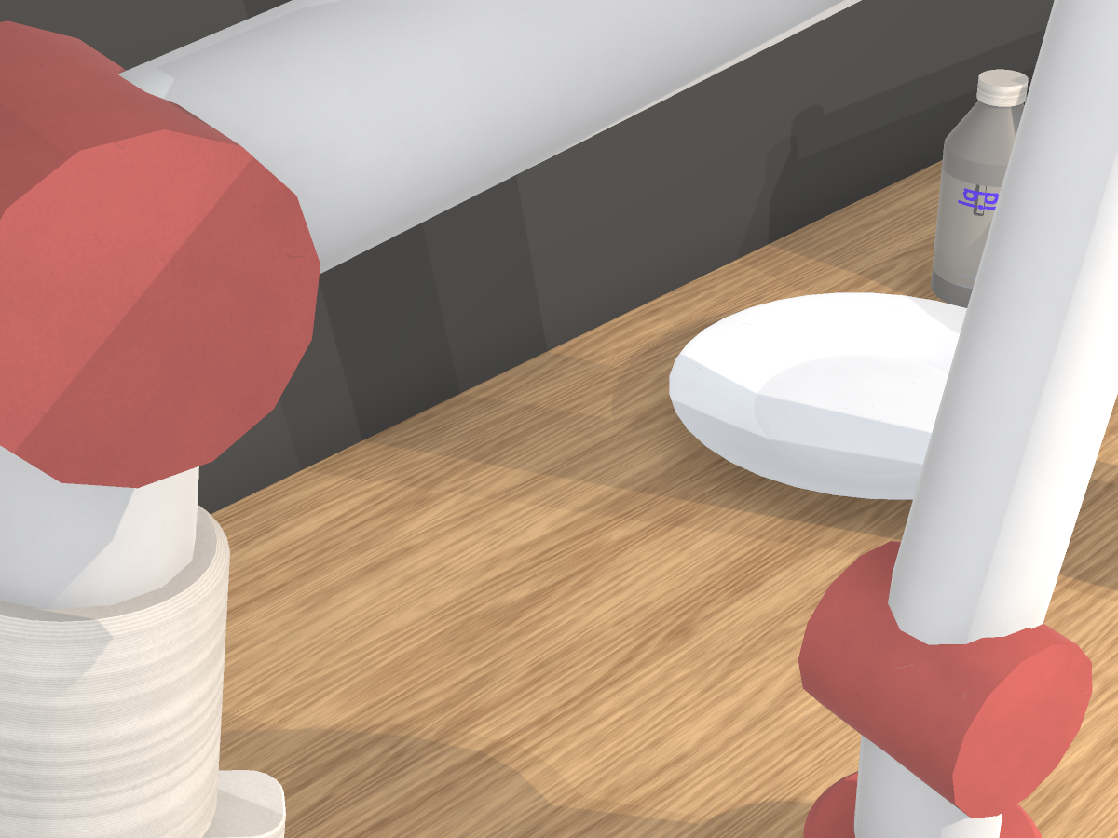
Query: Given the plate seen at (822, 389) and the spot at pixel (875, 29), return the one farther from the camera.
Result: I'd go with the spot at pixel (875, 29).
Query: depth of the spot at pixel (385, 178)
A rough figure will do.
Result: Looks like 36 centimeters.
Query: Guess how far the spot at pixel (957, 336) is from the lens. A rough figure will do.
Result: 107 centimeters or so.
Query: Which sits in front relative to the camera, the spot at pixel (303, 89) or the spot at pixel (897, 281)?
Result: The spot at pixel (303, 89) is nearer the lens.
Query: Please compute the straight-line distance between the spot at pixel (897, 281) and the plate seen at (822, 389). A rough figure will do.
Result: They're about 16 centimeters apart.
